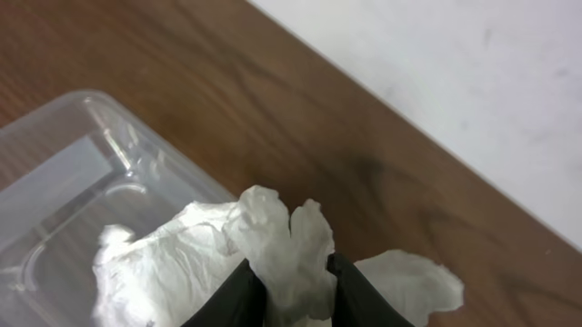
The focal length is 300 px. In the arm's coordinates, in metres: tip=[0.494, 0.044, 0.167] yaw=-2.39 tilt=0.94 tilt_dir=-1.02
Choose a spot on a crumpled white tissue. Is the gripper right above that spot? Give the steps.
Crumpled white tissue: pixel (272, 245)
Where the gripper would land: (290, 268)
Offset right in the picture ≈ -0.009 m
Offset up in the picture ≈ 0.005 m
Picture right, in the arm's axes = (cos(yaw), sin(yaw)) = (cos(-2.39), sin(-2.39)) = (-0.731, -0.683)
Picture up, in the arm's axes = (-sin(yaw), cos(yaw)) = (0.683, -0.731)
Move = offset right × picture right + offset up × picture up = -0.009 × (-0.731, -0.683) + 0.005 × (0.683, -0.731) = (0.010, 0.002) m
New position = tip + move = (0.494, 0.044) + (0.010, 0.002) = (0.504, 0.046) m
Length of the move = √(0.010² + 0.002²) = 0.010 m
Lined up (within 0.02 m)? 0.010 < 0.02, so yes
